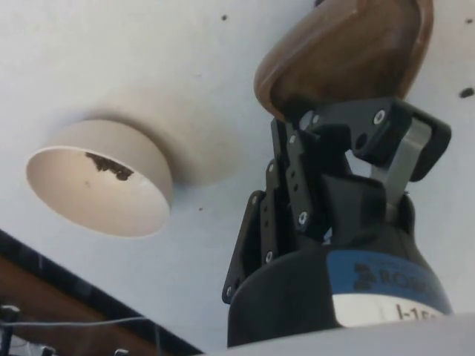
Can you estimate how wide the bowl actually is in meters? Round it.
0.11 m
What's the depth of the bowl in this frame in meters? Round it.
0.42 m
